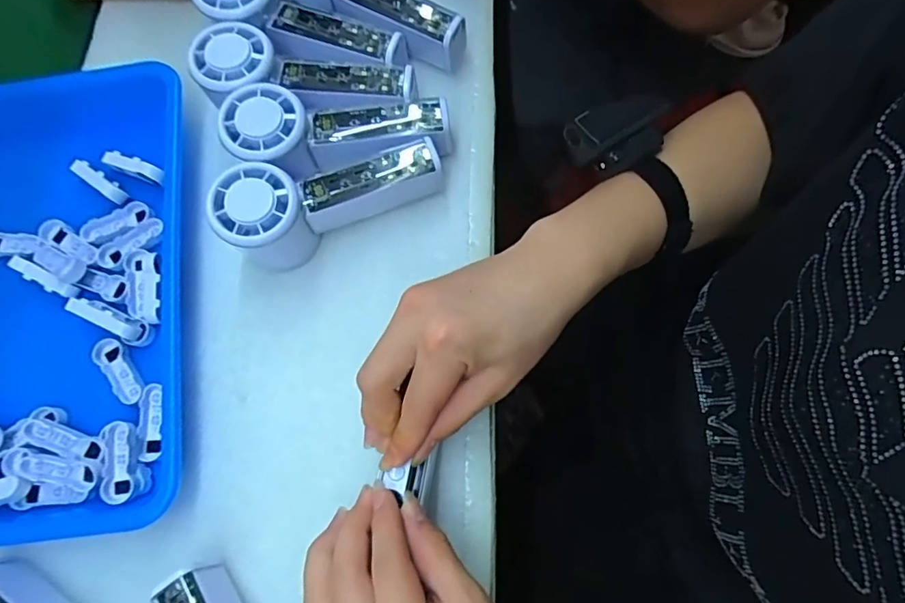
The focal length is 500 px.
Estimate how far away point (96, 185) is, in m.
0.37
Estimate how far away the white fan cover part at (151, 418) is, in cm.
34.6
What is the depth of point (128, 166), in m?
0.37
